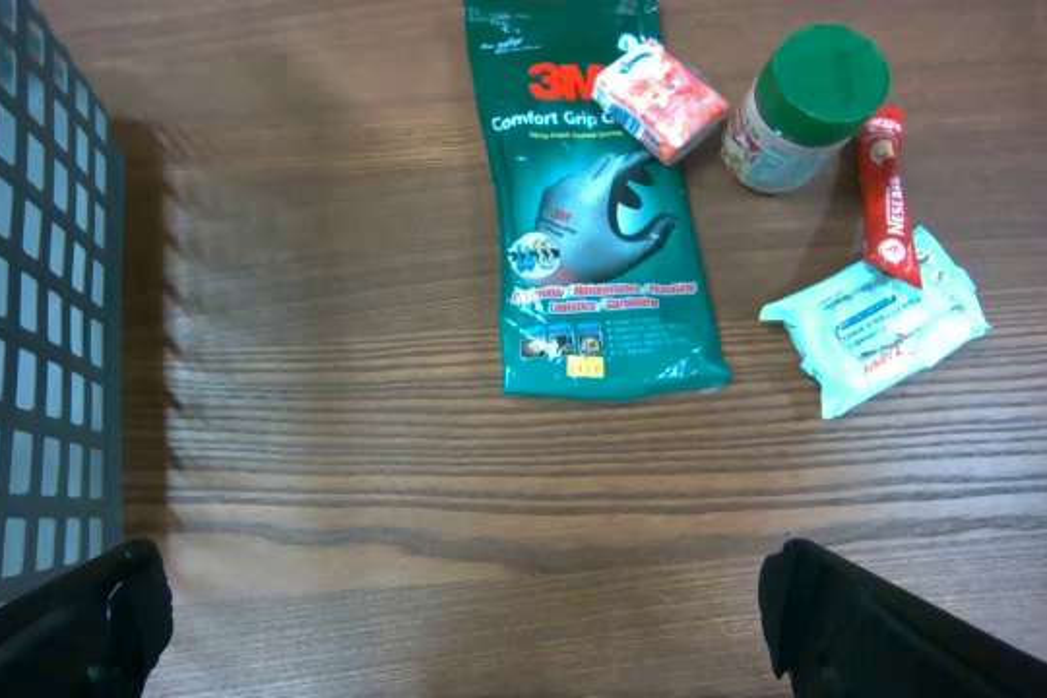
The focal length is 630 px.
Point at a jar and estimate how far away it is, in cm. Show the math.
Location: (819, 88)
Edges: (760, 72), (842, 143)
Span in pixels = √((842 - 760)² + (143 - 72)²) = 108 px
Real span ≈ 6.2 cm
Distance = focal length · real span / span in pixels = 630 · 6.2 / 108 = 36.2 cm
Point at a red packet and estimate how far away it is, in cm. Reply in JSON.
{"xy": [888, 222], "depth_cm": 37.8}
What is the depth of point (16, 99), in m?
0.291
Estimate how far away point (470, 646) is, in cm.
35.8
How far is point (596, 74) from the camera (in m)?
0.426
